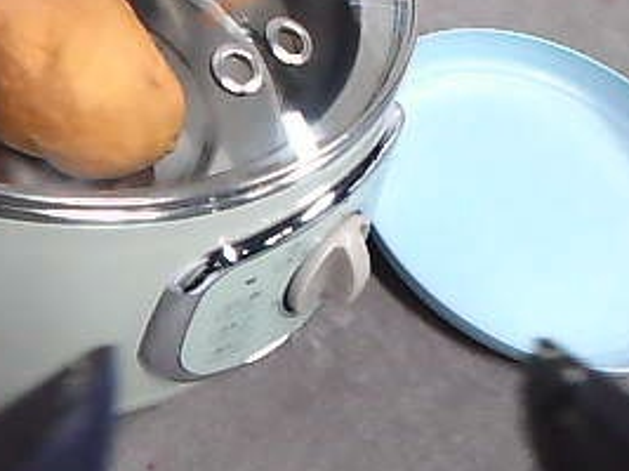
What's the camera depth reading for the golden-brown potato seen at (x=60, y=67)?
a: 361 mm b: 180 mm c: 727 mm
a
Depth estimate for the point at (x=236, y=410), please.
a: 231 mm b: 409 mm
b
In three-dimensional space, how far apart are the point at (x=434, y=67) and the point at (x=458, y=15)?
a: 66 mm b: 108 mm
a
